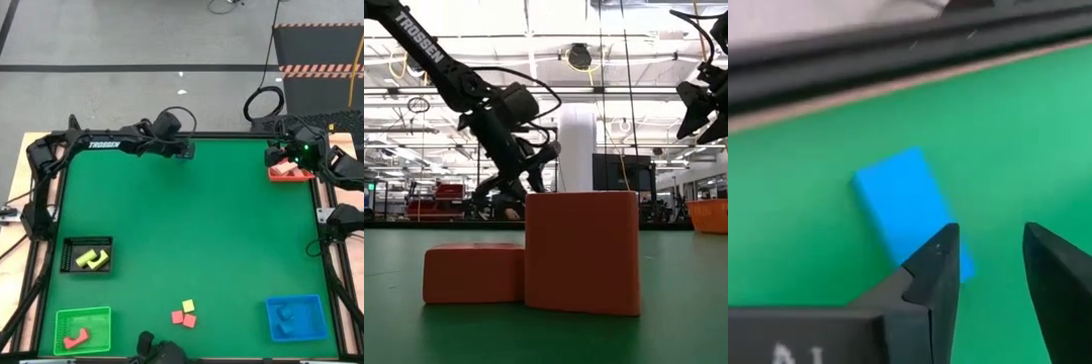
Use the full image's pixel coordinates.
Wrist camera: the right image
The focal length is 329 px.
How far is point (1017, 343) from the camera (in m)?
0.144
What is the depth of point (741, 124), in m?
0.118
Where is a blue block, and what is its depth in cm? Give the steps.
Pixel: (904, 205)
Opposite edges: (872, 221), (936, 187)
Apparent size = √((936 - 872)² + (221 - 187)²) = 72 px
Physical size ≈ 2.9 cm
Depth = focal length × physical size / apparent size = 329 × 2.9 / 72 = 13.3 cm
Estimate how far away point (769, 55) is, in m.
0.117
